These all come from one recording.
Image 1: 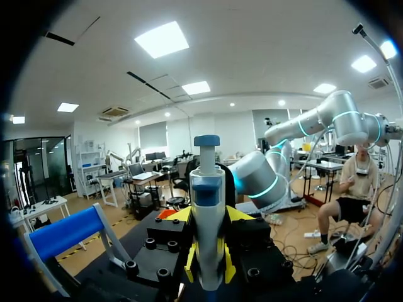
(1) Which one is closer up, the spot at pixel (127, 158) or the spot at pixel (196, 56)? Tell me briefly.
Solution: the spot at pixel (196, 56)
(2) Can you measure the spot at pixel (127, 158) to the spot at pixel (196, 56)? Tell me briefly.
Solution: 274 centimeters or so.
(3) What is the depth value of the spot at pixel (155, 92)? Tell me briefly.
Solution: The depth is 282 centimeters.
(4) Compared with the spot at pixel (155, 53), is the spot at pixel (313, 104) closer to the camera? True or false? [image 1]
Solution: False.
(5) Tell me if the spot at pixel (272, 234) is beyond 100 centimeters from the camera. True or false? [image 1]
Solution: True.
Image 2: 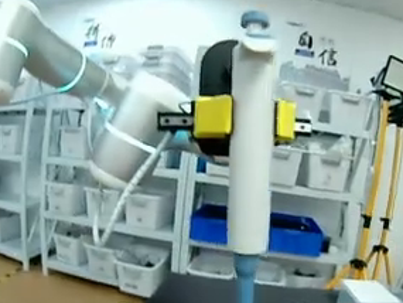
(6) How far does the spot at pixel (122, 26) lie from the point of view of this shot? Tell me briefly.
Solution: Its depth is about 265 centimeters.
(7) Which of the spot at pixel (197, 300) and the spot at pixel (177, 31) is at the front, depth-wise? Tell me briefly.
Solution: Going with the spot at pixel (197, 300).
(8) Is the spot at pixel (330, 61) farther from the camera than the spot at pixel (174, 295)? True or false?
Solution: True.
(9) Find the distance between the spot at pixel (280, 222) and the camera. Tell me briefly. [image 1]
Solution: 151 centimeters or so.
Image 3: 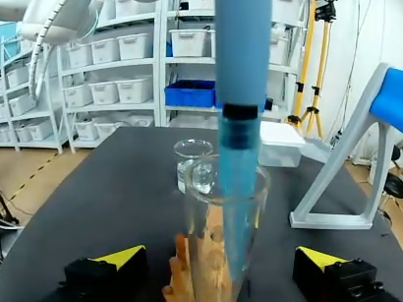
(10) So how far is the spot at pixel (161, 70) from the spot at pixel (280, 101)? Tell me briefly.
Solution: Roughly 129 centimeters.
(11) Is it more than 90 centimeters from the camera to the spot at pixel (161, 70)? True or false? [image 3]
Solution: True.
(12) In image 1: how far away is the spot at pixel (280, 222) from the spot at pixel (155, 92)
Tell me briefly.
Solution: It comes to 364 centimeters.
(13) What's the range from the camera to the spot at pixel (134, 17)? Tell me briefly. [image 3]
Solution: Depth: 146 centimeters.
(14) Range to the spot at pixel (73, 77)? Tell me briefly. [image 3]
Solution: Around 225 centimeters.
